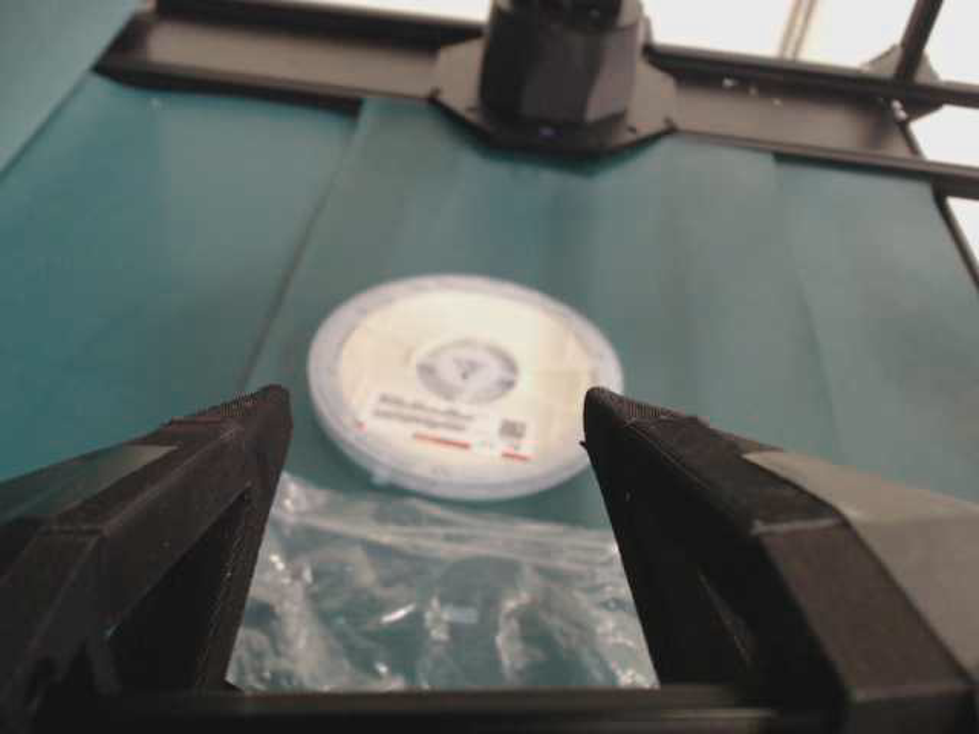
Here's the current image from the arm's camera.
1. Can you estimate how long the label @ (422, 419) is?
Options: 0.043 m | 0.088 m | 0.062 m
0.088 m
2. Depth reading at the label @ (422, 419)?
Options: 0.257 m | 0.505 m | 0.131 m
0.505 m
